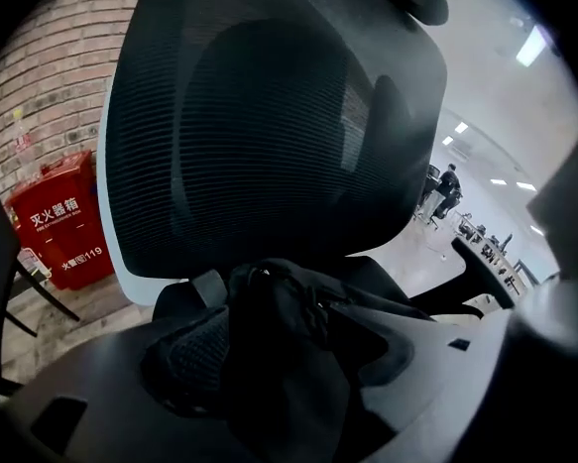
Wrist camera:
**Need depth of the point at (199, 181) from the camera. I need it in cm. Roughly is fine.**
10

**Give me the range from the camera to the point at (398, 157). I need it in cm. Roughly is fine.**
17

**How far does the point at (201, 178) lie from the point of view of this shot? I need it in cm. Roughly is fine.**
10

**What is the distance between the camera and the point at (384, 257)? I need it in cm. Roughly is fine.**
135

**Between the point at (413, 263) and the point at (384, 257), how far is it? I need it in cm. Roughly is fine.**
60

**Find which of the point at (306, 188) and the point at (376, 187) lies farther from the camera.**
point at (376, 187)

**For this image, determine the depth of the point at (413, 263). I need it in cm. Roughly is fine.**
151

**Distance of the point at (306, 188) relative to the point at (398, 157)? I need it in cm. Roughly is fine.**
15

